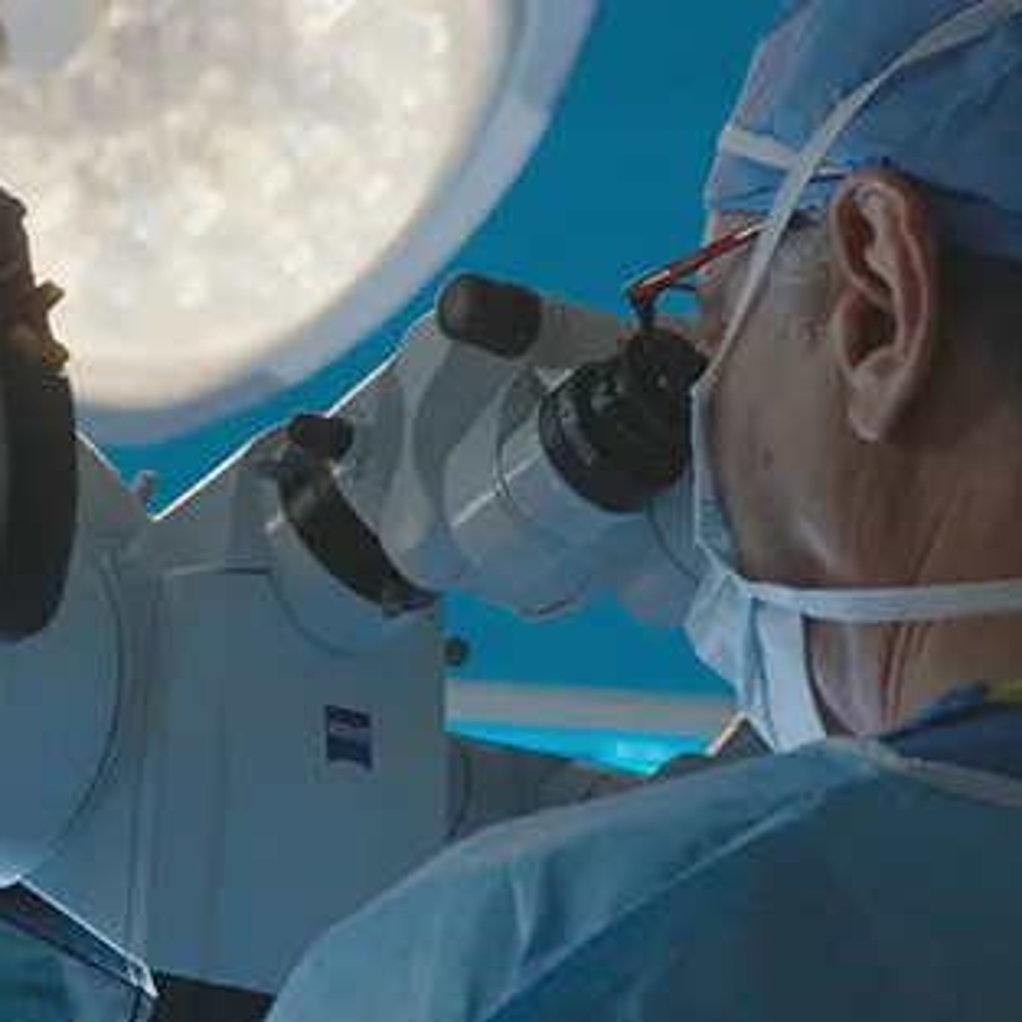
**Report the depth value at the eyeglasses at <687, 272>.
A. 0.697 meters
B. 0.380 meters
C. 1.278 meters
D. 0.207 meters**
C. 1.278 meters

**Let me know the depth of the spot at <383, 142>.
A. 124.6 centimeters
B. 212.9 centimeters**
A. 124.6 centimeters

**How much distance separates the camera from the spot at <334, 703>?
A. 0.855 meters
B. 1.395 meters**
B. 1.395 meters

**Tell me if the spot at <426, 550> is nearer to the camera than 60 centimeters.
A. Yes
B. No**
B. No

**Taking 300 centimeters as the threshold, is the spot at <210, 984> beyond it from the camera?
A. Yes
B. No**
B. No

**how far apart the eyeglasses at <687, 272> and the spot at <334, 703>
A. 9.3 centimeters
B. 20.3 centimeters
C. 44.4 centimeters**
B. 20.3 centimeters

